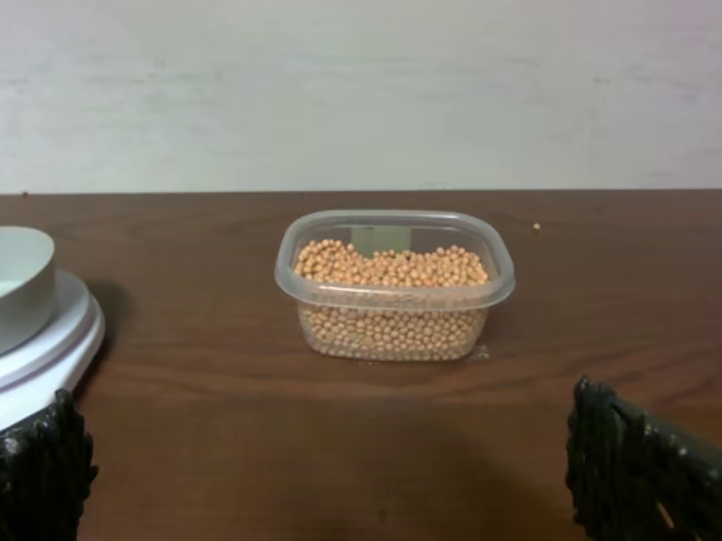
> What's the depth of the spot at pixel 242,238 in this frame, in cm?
51.5 cm
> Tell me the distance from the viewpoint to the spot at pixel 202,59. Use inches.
20.8 in
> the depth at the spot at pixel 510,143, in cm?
60.6 cm
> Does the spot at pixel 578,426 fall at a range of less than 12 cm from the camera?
yes
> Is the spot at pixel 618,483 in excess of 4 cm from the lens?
yes
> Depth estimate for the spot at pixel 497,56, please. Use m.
0.552 m
